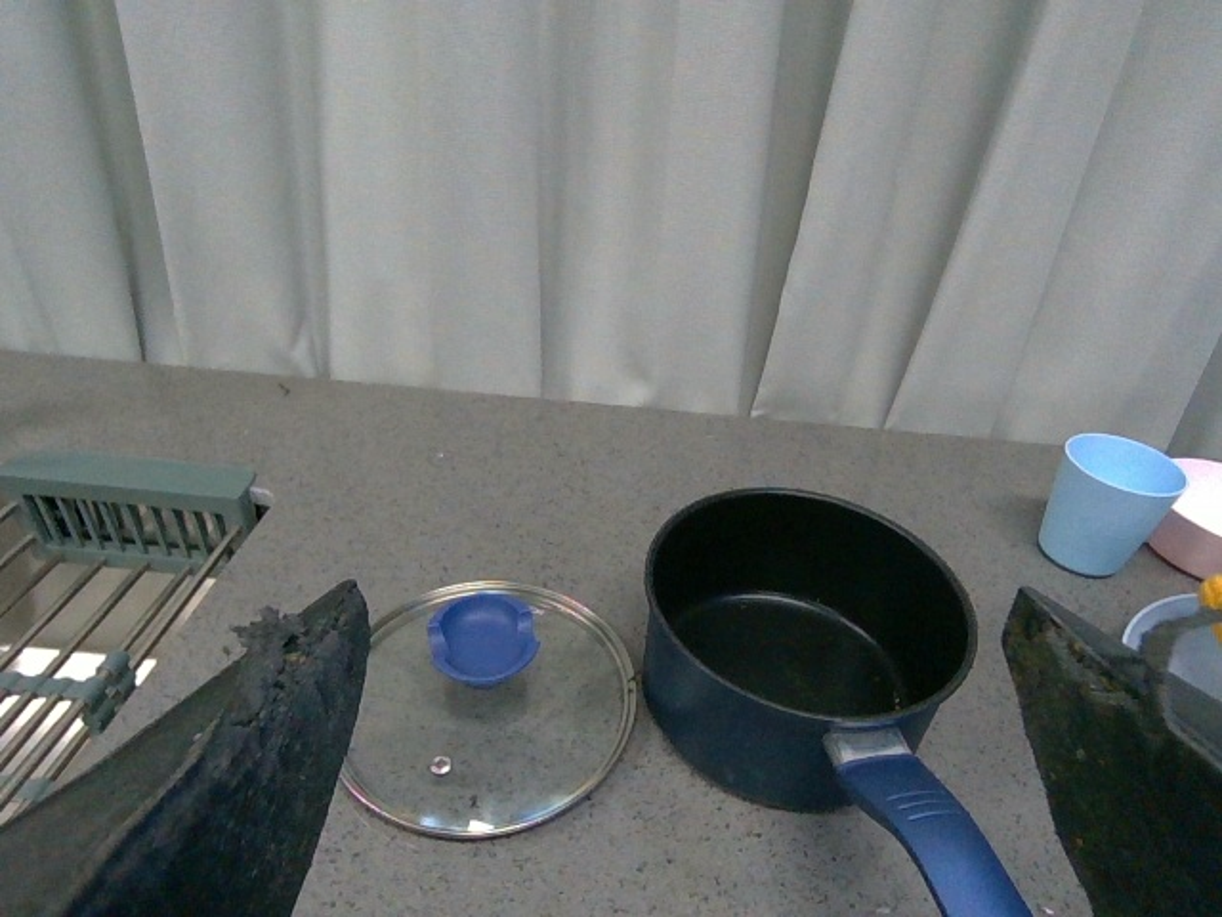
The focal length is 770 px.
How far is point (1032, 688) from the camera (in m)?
0.093
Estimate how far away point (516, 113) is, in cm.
57.6
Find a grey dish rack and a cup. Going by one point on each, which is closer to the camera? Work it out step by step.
Grey dish rack: at (117, 543), depth ≈ 61.7 cm
Cup: at (1117, 486), depth ≈ 50.6 cm
Depths: 50.6 < 61.7
Closer to the camera: cup
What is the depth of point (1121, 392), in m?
0.680
